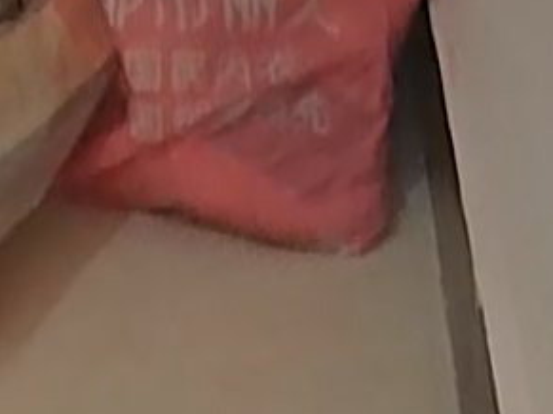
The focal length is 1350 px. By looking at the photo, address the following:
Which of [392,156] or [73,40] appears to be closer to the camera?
[73,40]

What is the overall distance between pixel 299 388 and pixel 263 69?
236 mm

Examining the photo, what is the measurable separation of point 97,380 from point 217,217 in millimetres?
188

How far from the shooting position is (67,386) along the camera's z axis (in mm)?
907

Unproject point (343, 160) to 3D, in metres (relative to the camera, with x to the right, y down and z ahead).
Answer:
(0.049, -0.035, 1.008)

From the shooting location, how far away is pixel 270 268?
1009 mm

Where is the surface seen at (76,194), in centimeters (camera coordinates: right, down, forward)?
(-15.1, -0.9, 102.0)

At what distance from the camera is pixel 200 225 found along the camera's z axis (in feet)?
3.386

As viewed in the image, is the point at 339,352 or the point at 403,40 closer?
the point at 339,352

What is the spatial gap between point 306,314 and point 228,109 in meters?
0.158

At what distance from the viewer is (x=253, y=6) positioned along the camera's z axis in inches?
40.52

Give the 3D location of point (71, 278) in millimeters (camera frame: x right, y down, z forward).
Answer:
(-152, 53, 996)

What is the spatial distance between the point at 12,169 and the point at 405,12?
354mm

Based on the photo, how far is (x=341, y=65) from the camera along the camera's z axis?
1.030m

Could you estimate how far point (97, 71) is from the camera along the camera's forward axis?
3.273 feet

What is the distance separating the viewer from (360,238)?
3.493 feet

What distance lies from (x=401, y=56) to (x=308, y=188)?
153mm

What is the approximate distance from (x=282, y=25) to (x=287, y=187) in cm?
13.2

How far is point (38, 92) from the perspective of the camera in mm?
933

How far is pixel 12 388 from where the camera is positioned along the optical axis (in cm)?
90.5

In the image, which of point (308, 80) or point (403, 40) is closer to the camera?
point (308, 80)
